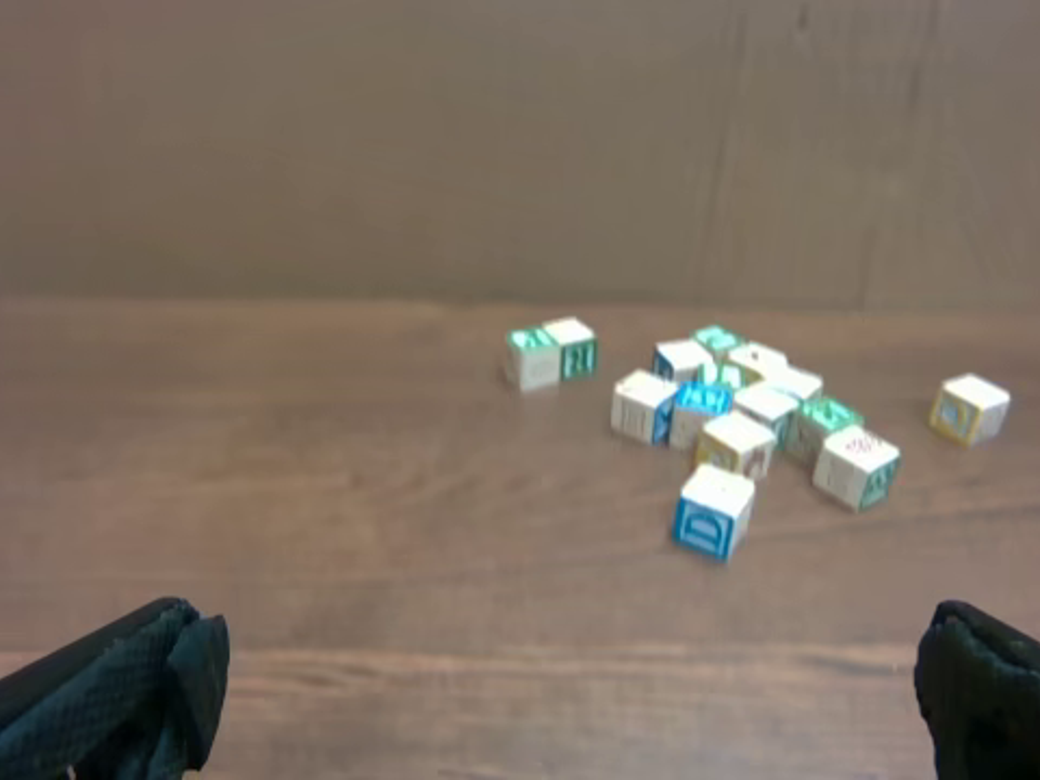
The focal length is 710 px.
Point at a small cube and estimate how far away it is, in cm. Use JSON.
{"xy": [718, 490], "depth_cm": 34.9}
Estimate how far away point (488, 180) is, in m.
0.59
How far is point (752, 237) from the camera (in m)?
0.61
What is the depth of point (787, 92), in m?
0.55
